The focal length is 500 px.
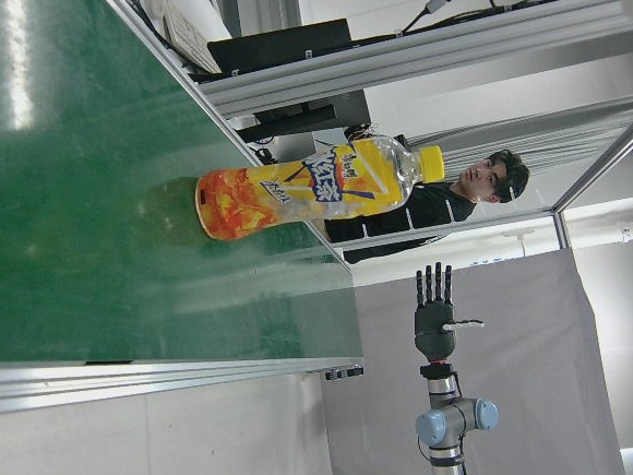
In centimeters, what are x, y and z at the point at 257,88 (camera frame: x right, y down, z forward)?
(-8.6, -21.5, 73.3)

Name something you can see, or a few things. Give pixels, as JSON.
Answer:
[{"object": "person", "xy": [482, 186]}]

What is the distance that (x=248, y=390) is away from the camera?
3.503ft

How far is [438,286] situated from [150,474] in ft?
3.100

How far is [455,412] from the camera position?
1253mm

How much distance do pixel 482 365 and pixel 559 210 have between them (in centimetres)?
58.0

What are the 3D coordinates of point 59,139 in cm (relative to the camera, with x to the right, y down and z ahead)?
(-13.7, -5.2, 26.9)

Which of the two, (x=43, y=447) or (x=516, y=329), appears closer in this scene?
(x=43, y=447)

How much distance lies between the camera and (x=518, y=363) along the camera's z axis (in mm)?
1659

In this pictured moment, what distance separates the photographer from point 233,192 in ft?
1.446

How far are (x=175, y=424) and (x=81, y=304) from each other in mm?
552

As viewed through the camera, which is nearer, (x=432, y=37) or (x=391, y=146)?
(x=391, y=146)

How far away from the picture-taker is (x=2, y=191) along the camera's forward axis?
0.224 metres

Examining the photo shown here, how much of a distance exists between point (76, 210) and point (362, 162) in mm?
229

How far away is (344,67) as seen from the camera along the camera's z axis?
2.324 feet

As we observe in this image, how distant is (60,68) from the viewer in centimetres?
28.0

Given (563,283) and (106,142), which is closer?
(106,142)

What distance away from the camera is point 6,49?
24.1 cm
